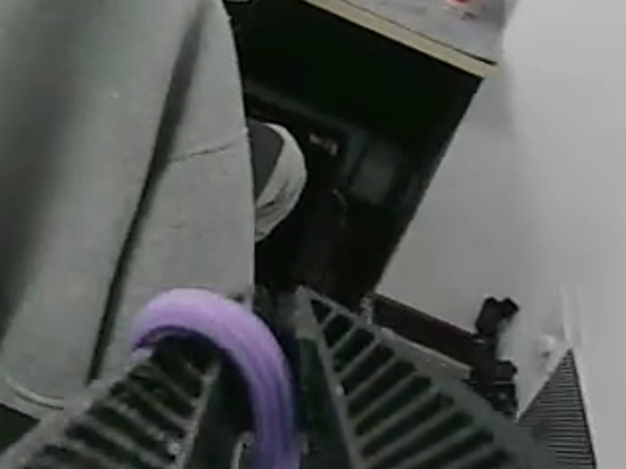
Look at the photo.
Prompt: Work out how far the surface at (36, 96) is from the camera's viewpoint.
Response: The surface at (36, 96) sits about 612 millimeters away.

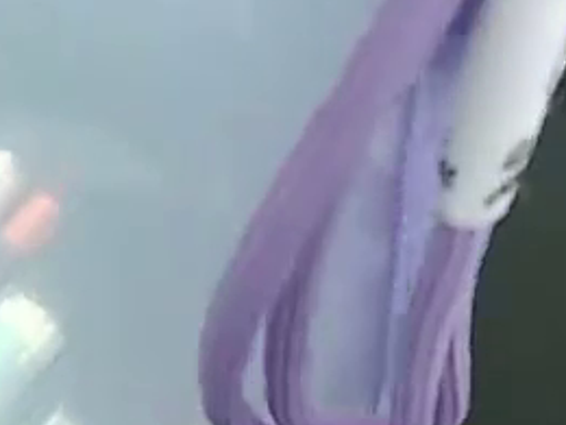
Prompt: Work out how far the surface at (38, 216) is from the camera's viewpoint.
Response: The surface at (38, 216) sits about 329 millimeters away.

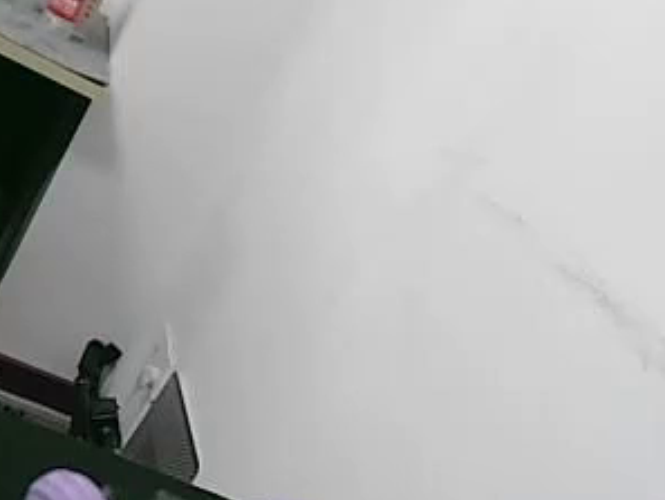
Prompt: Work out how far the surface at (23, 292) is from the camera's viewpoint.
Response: The surface at (23, 292) sits about 1929 millimeters away.

